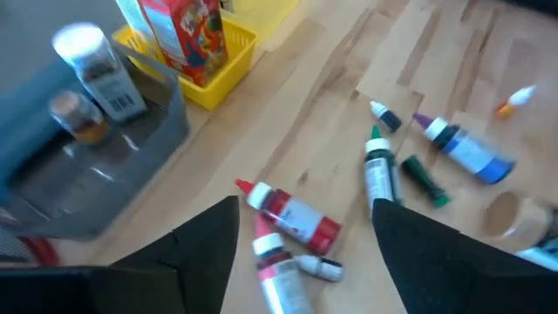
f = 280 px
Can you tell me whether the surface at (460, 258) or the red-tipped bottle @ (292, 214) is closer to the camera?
the surface at (460, 258)
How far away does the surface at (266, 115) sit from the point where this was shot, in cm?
approx. 36.7 cm
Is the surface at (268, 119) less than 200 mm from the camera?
no
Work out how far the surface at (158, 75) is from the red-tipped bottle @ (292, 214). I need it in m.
approx. 0.216 m
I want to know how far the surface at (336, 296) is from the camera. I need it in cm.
approx. 27.4 cm
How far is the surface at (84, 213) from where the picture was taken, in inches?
approx. 10.0 in
